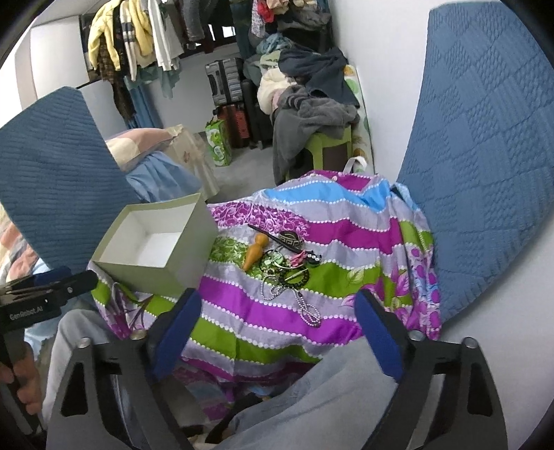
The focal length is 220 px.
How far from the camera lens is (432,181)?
1.029 feet

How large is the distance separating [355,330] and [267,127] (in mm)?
1628

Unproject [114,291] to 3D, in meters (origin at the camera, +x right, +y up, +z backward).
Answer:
(-0.324, -0.130, -0.321)

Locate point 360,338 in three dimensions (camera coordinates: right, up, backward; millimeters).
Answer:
(113, -152, -244)

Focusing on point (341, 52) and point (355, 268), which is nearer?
point (355, 268)

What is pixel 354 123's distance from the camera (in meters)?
0.85

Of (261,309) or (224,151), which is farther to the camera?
(224,151)

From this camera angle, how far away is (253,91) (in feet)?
4.59

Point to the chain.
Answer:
(306, 306)

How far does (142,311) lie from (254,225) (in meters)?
0.30

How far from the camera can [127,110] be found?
132.3 centimetres

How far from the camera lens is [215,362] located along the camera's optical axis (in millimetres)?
301

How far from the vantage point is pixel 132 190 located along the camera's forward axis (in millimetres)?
536

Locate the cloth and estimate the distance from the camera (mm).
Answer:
(243,298), 336 mm

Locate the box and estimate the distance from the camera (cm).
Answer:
(156, 250), 46.7 cm

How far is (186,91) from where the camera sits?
1.92m

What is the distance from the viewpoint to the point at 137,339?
6.3 cm

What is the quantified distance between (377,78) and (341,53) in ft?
1.76

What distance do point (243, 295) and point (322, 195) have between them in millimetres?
294

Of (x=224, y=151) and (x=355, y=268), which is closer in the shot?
(x=355, y=268)
